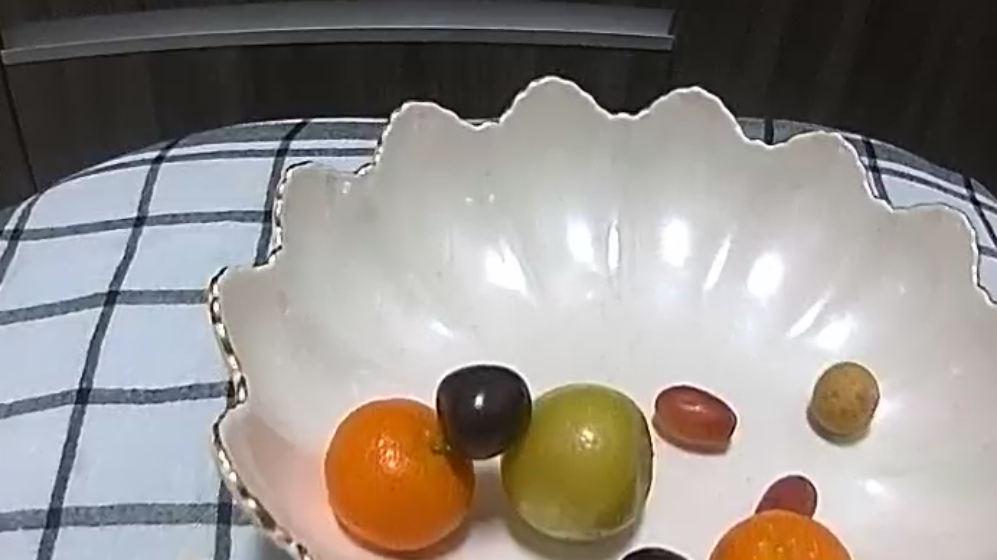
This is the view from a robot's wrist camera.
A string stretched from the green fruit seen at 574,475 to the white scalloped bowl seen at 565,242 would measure 14.0cm.
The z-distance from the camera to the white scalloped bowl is 36.4cm.
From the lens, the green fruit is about 25.0cm away.
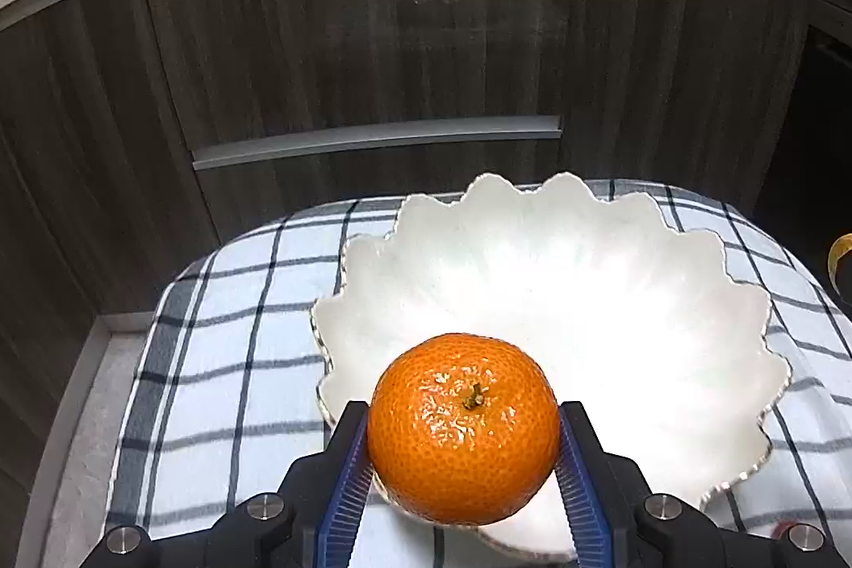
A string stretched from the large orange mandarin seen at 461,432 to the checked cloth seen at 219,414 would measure 26.5cm.
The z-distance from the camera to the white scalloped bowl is 35.3cm.
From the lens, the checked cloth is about 29.7cm away.
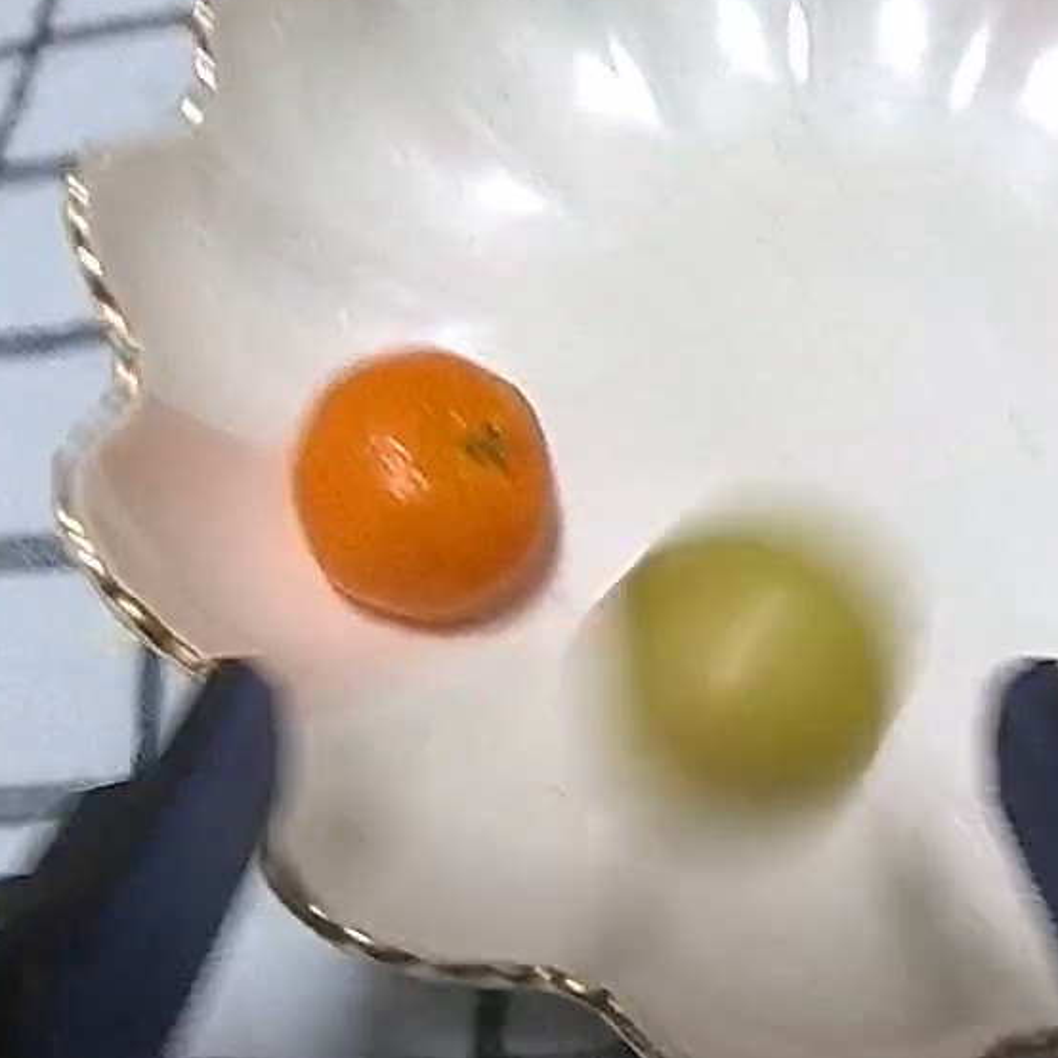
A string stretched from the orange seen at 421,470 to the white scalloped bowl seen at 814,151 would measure 13.9cm.
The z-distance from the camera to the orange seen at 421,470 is 18.5cm.
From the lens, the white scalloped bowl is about 27.8cm away.
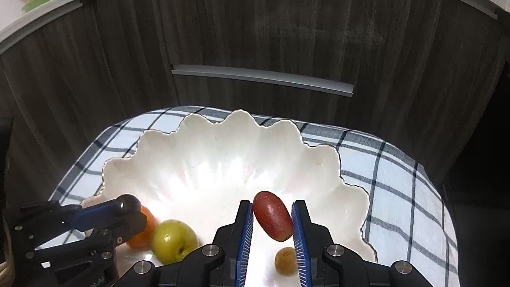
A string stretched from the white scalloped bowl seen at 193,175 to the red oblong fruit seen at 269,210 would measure 19.0cm.
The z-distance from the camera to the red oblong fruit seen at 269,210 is 11.6cm.
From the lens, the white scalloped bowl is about 27.7cm away.
